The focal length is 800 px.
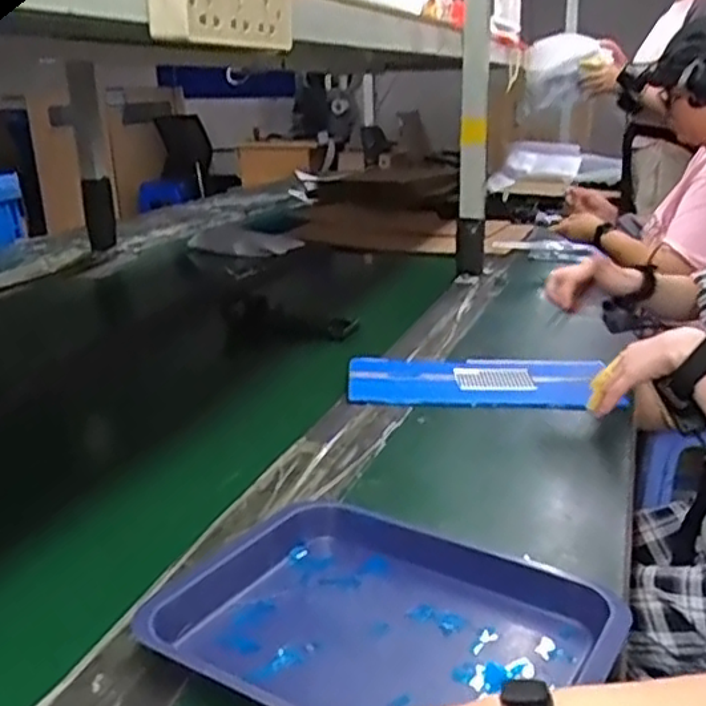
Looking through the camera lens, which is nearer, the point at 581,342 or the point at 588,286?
the point at 588,286

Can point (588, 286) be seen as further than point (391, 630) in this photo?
Yes

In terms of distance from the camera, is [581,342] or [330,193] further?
[330,193]

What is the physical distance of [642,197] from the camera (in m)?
2.264

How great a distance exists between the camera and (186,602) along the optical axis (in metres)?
0.564

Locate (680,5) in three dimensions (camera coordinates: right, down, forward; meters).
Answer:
(0.830, -0.881, 1.997)

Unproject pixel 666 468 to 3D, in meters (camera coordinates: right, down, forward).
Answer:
(0.690, 0.255, 1.719)

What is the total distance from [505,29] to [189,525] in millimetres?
1734

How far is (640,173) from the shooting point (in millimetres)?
2258

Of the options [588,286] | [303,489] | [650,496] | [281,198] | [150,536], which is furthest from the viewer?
[281,198]

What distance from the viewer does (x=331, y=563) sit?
0.636 meters

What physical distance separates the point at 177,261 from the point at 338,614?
1.515 meters

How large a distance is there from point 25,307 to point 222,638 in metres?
1.190

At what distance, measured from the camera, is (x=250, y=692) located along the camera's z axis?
1.506ft

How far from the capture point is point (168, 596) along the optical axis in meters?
0.561

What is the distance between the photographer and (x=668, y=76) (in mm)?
1490

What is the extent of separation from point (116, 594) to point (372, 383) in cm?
38.3

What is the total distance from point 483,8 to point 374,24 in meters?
0.304

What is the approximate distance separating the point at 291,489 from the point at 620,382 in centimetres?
36.2

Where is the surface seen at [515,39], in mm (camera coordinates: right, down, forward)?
(428, -827, 2096)

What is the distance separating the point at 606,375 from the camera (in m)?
0.879

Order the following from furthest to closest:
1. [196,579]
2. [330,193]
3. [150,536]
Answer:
[330,193], [150,536], [196,579]

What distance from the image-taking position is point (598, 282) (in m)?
1.042
